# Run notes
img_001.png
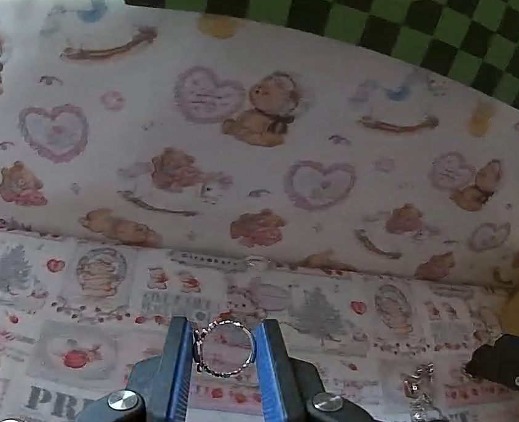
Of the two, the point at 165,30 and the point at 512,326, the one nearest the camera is the point at 165,30.
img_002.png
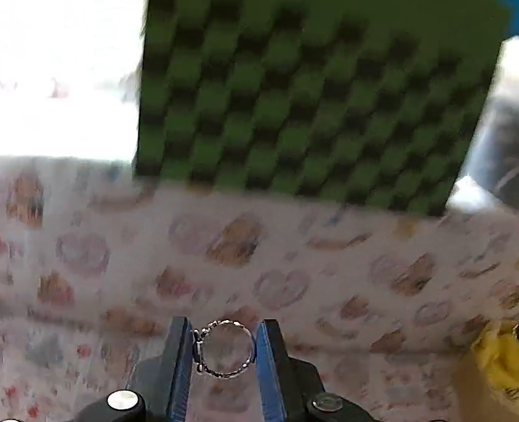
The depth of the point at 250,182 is 18.7 cm.
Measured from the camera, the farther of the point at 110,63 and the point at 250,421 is the point at 110,63.
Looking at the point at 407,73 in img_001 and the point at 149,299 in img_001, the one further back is the point at 149,299 in img_001.
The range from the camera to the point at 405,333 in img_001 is 21.1 cm.
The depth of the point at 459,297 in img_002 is 27.8 cm.
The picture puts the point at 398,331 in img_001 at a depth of 21.1 cm.
